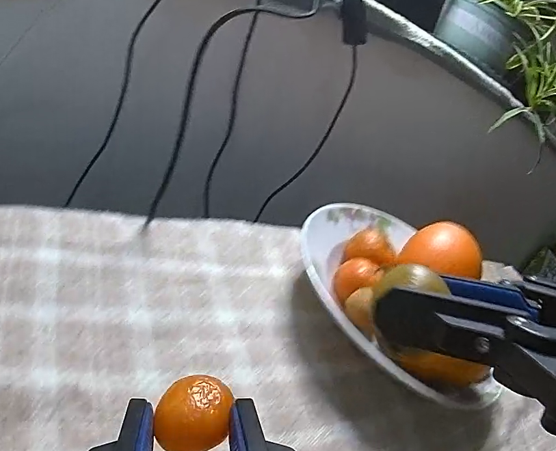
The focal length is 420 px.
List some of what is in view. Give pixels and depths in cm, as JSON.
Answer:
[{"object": "mandarin", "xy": [193, 414], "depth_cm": 11.0}]

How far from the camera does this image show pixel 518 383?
96 mm

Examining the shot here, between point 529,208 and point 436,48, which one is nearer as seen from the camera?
point 436,48

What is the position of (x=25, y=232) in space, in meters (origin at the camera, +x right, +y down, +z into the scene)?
(-0.140, 0.000, 0.206)

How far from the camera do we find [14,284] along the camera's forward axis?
17.7 centimetres

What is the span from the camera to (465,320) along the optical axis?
120 millimetres

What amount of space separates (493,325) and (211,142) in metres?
0.341

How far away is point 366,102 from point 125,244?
318 mm

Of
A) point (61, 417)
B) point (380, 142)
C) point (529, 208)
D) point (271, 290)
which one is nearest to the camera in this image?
point (61, 417)

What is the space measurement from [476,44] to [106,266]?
0.567 meters

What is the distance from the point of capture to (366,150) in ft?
1.601

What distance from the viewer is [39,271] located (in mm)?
190

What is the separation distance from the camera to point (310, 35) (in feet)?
1.234

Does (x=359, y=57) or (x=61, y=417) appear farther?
(x=359, y=57)

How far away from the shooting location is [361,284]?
0.824 ft

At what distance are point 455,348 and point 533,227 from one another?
792mm

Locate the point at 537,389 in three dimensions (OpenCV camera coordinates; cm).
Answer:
(6.9, 3.7, 8.7)

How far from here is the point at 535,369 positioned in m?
0.091
